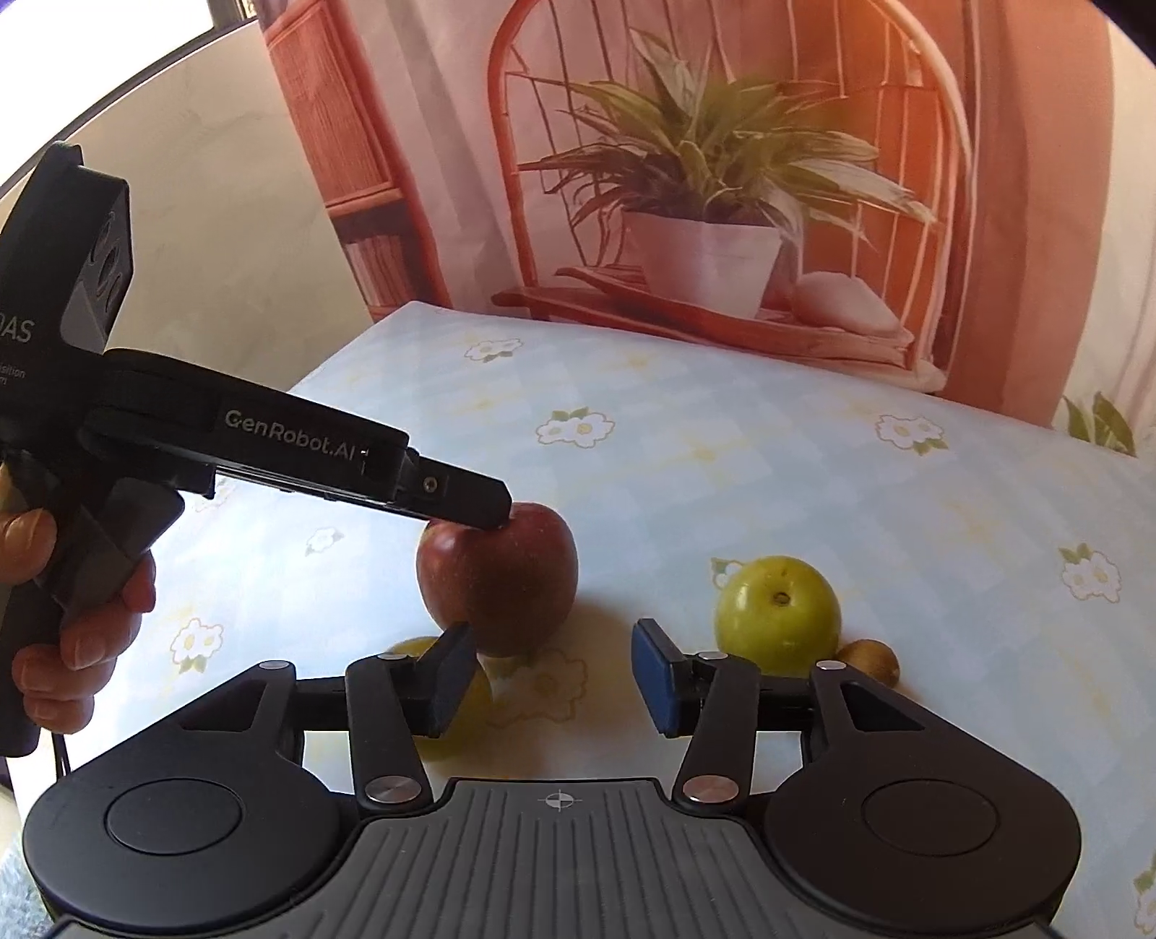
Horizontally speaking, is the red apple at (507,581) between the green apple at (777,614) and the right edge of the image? no
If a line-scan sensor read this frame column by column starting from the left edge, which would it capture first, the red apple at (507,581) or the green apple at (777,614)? the red apple
